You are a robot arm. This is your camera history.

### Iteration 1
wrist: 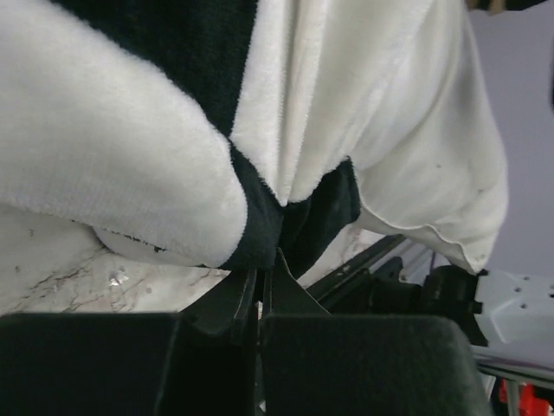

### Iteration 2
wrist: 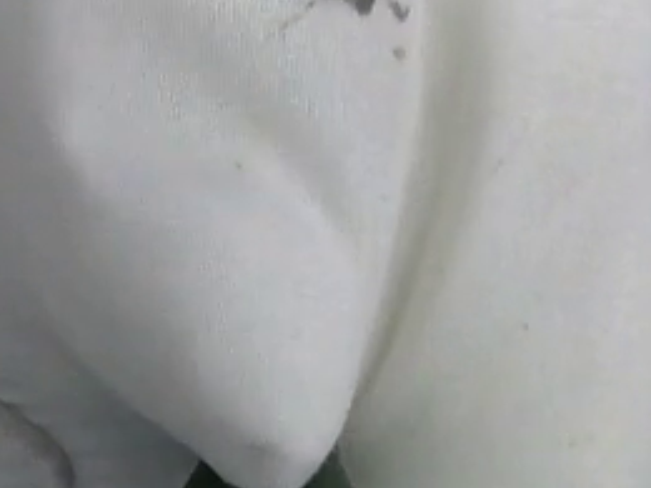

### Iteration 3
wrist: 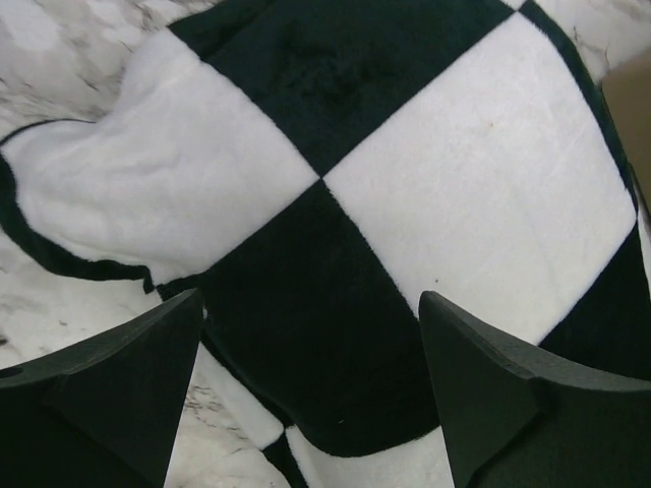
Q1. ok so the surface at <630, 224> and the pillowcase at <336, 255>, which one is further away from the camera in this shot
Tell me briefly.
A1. The surface at <630, 224>, I'd say.

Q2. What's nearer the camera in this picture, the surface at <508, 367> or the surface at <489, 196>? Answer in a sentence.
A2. That would be the surface at <508, 367>.

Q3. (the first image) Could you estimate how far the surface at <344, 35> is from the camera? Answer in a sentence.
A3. The camera is 92 millimeters from the surface at <344, 35>.

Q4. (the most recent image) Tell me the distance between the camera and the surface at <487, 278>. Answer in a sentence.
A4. That's 198 millimeters.

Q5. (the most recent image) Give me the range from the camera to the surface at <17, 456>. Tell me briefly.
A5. Around 62 millimeters.

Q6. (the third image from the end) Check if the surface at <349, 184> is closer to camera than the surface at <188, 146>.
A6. Nope

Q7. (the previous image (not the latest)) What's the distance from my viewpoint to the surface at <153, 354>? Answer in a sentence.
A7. I'd estimate 119 millimeters.

